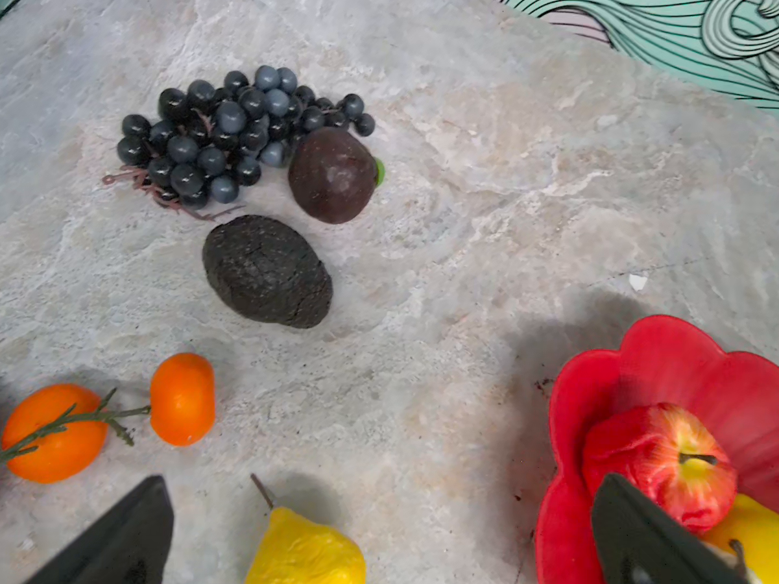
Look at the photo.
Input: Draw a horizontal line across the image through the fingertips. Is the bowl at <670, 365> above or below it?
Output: above
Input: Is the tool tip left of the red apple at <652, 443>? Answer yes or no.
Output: yes
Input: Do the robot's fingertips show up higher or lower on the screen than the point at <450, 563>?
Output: higher
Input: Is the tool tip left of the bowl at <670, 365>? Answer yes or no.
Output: yes
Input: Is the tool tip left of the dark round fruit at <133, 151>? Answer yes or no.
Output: no
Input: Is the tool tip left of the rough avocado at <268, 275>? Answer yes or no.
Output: no
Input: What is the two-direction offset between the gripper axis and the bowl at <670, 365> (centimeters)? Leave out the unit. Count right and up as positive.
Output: 20.5, -12.0
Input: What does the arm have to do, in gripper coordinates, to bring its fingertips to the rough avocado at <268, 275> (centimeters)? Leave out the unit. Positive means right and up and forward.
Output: -6.1, -3.7, 15.0
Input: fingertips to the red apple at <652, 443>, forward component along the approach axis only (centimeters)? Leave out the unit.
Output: 10.4
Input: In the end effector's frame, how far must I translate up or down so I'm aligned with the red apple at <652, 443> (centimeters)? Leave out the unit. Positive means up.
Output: -11.2
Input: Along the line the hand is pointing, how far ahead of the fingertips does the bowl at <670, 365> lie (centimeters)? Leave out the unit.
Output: 17.3
